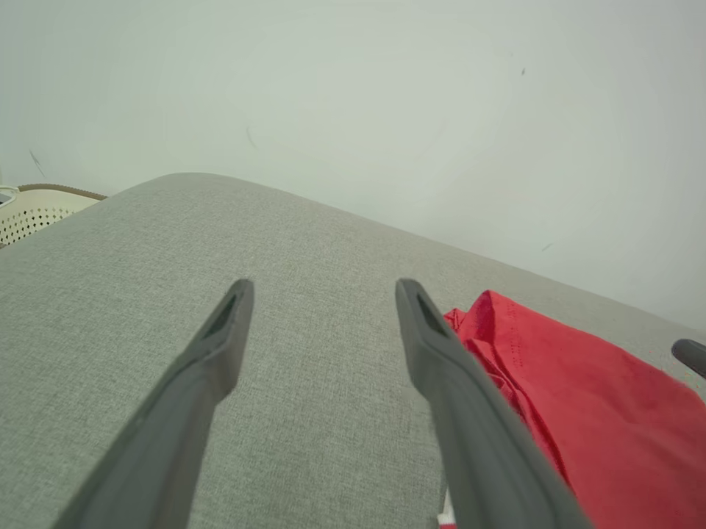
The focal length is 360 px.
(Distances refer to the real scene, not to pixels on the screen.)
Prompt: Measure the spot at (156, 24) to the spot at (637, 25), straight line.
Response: 69.6 cm

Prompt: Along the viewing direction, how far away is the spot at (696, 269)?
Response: 63.4 cm

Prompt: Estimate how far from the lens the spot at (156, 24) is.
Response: 51.4 cm

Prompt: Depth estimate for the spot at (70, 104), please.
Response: 57.1 cm

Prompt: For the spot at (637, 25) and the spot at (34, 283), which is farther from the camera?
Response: the spot at (637, 25)

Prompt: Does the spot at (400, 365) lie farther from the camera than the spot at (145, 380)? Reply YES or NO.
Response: YES

